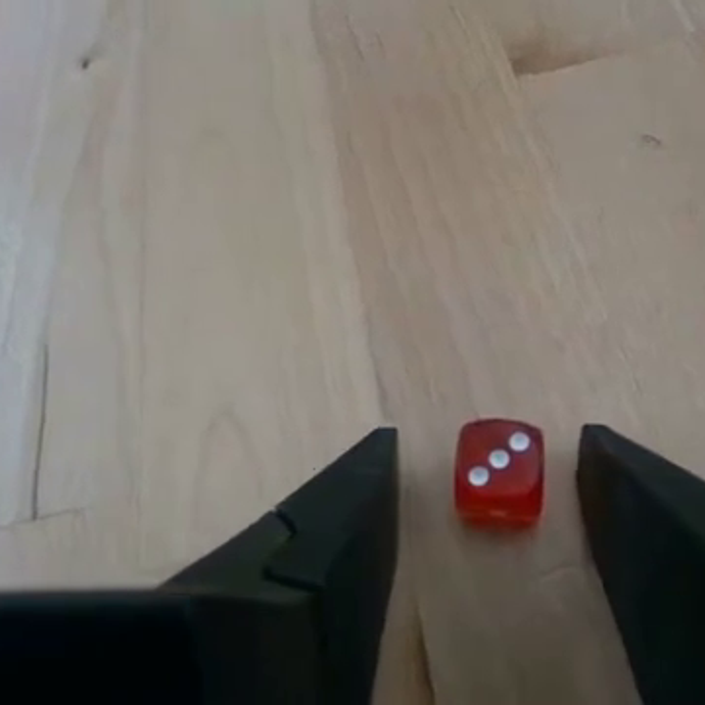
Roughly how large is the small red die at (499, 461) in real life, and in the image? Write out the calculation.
Real size ≈ 1.6 cm
Opposite edges: (499, 420), (499, 525)
Apparent size = 525 - 420 = 105 px
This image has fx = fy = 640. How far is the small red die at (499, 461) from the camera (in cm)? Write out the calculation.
Distance = focal length * real size / apparent size = 640 * 1.6 / 105 = 9.8 cm
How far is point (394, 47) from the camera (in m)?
0.154
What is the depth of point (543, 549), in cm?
10.0
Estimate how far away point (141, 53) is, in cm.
16.3
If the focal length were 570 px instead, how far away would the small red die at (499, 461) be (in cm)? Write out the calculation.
Distance = focal length * real size / apparent size = 570 * 1.6 / 105 = 8.7 cm
